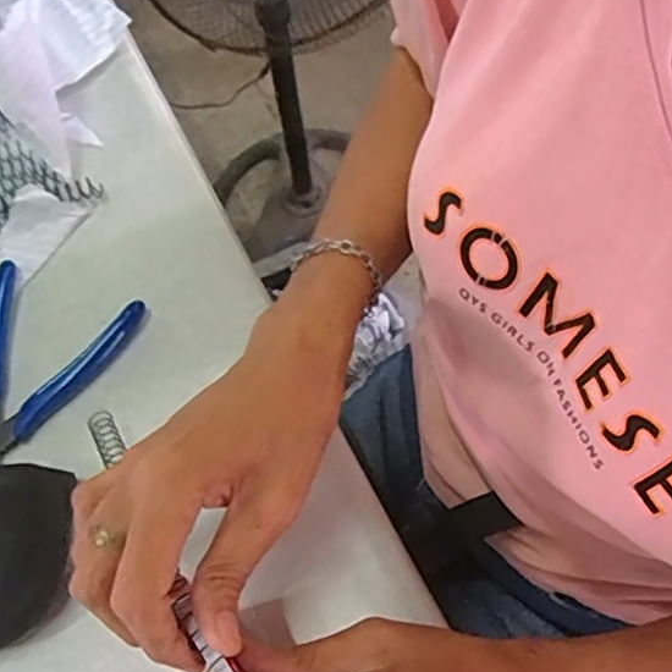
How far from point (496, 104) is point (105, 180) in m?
0.28

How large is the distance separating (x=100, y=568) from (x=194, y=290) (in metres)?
0.20

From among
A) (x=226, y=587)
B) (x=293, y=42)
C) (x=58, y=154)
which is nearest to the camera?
(x=226, y=587)

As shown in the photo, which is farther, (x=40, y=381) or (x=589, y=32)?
(x=40, y=381)

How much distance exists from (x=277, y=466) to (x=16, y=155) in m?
0.30

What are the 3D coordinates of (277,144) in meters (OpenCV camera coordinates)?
(-0.108, -0.360, 1.427)

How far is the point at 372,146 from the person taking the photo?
37.5 centimetres

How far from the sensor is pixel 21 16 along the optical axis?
0.42m

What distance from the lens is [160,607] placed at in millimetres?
237

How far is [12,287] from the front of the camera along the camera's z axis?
42.0cm

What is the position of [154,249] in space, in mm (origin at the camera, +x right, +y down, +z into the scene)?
(-105, -48, 428)

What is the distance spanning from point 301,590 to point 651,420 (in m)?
0.19

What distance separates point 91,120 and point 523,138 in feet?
1.06

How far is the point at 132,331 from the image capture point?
403 mm

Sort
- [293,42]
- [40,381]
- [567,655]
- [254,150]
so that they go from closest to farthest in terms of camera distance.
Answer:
[567,655] < [40,381] < [293,42] < [254,150]

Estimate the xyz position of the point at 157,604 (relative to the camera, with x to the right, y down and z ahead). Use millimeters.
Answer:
(-61, 92, 236)

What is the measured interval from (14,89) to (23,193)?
0.06 meters

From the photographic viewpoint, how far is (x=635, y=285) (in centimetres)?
22.9

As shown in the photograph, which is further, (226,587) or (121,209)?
(121,209)

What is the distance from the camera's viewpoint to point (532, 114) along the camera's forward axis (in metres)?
0.24

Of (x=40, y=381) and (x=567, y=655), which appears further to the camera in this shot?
(x=40, y=381)

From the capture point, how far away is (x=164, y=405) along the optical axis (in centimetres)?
38.9

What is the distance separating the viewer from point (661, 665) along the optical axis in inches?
10.96
